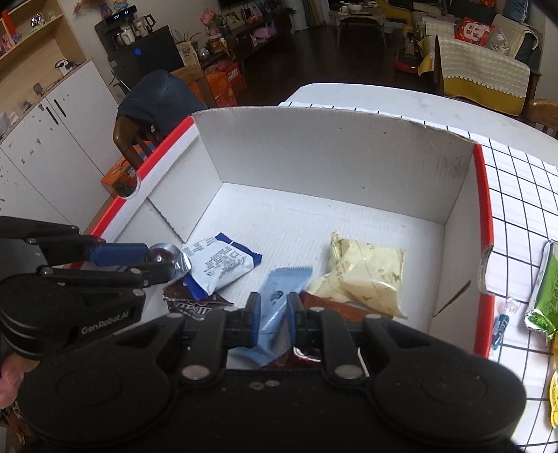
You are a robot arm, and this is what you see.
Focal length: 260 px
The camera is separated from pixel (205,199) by 31 centimeters.
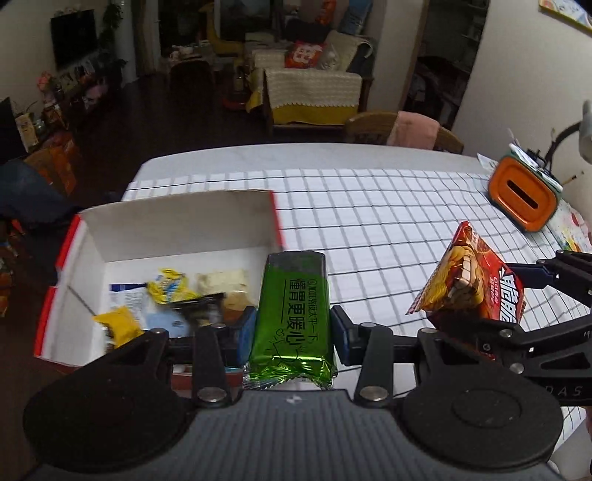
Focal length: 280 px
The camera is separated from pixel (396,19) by 145 centimeters.
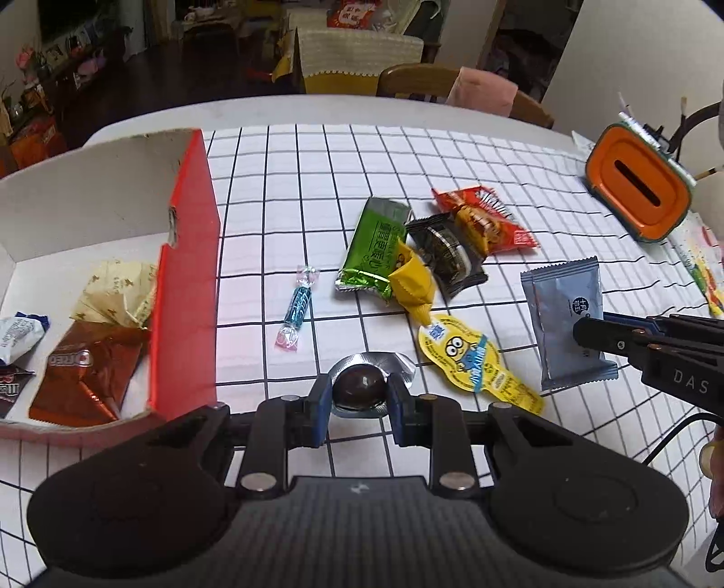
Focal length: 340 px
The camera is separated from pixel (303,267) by 29 centimeters.
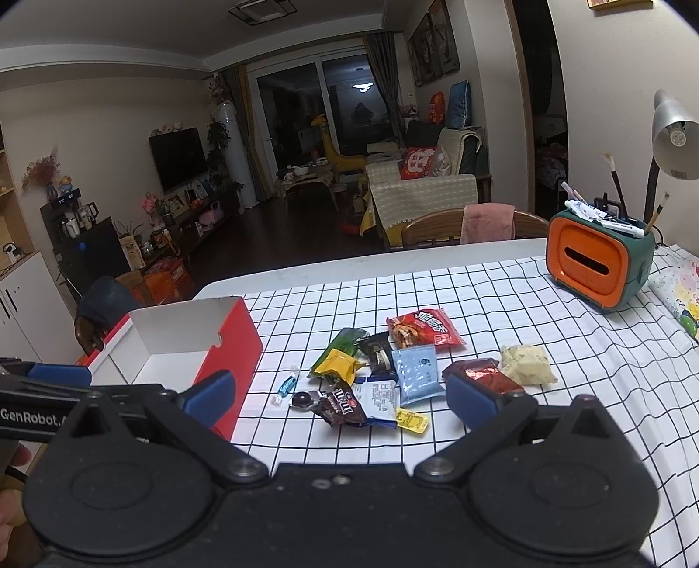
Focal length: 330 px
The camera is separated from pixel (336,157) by 463 centimeters.
